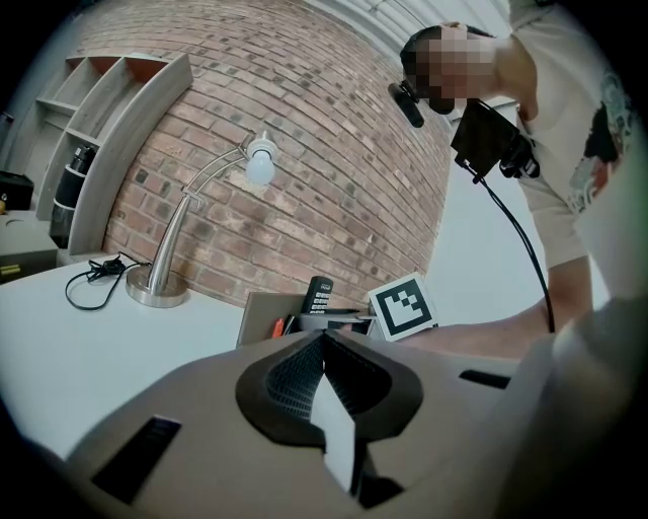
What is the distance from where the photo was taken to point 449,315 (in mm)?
666

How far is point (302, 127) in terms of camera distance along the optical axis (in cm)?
42.1

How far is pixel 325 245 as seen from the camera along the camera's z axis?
0.520 m

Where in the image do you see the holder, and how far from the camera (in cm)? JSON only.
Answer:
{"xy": [265, 315], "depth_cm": 17.5}

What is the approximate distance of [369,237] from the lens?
600 millimetres

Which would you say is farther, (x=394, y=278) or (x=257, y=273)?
(x=394, y=278)

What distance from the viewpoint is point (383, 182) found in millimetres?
598

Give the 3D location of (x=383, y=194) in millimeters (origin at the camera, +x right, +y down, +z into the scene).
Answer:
(251, -275, 605)

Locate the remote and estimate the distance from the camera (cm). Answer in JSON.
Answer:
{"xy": [319, 295], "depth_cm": 25.0}

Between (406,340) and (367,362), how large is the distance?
12.9 cm

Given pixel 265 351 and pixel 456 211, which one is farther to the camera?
pixel 456 211

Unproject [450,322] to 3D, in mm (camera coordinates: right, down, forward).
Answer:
(669, 345, 647)

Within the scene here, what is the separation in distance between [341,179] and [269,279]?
0.419m

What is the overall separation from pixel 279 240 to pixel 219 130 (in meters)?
0.391

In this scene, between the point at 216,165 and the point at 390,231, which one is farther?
the point at 390,231

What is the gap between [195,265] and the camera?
35.4 cm

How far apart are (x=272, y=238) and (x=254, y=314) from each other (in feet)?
1.040

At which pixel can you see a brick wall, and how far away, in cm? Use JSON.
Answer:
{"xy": [304, 151], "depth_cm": 43.9}

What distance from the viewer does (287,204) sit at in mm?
444

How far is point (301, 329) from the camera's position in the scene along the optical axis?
0.220 m
